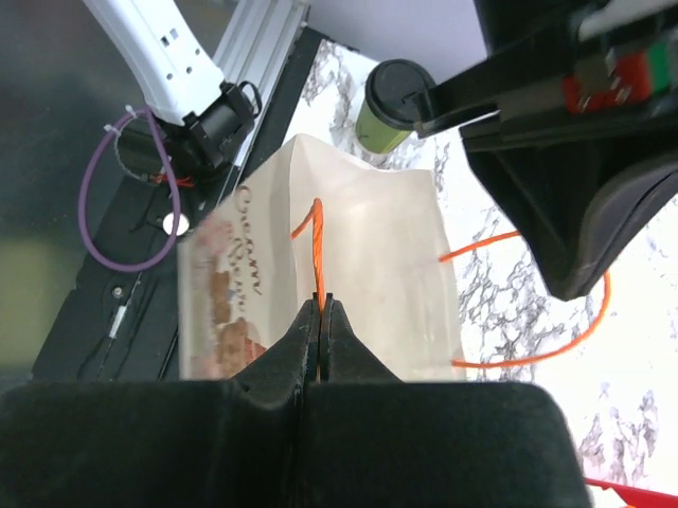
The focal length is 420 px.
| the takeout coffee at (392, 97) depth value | 19 inches. |
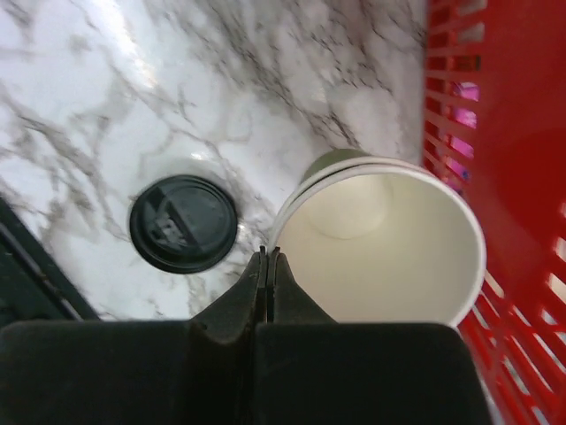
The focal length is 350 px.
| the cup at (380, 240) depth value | 8 inches. |
